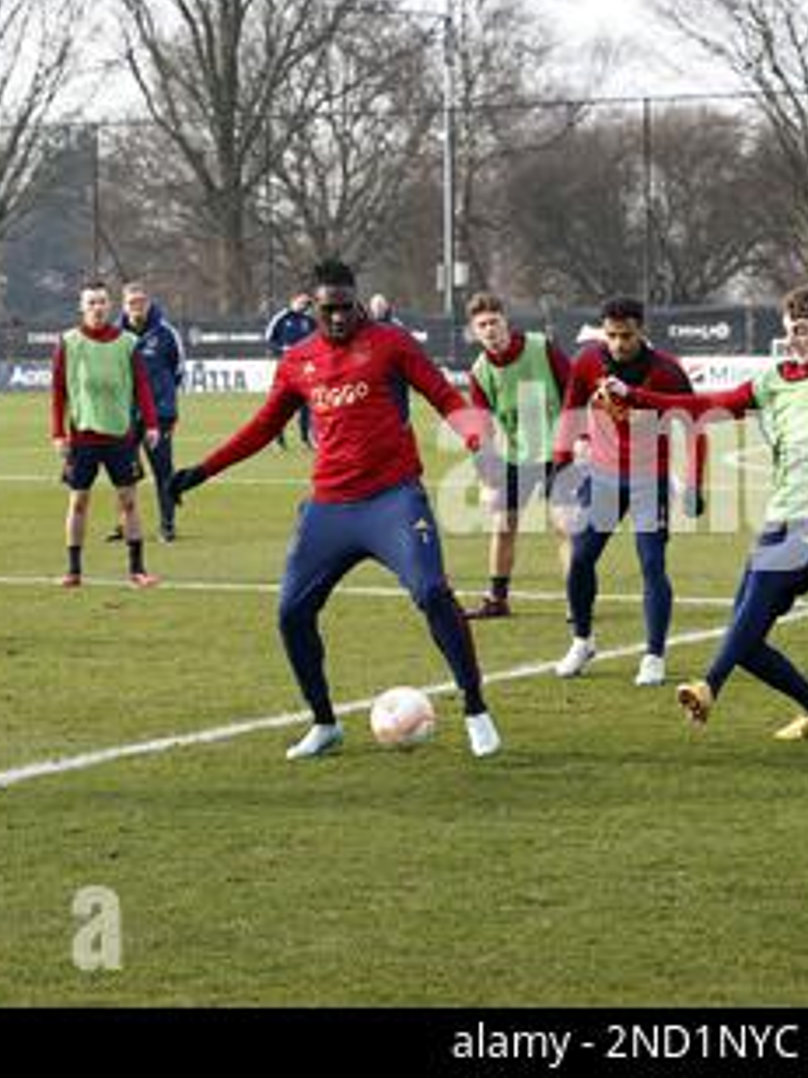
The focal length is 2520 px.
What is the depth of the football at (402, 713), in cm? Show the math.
Endpoints: (369, 717), (435, 717)
Actual span ≈ 27.7 cm
Span in the image = 435 - 369 = 66 px
Distance = focal length × actual span / span in the image = 2520 × 27.7 / 66 = 1057.6 cm
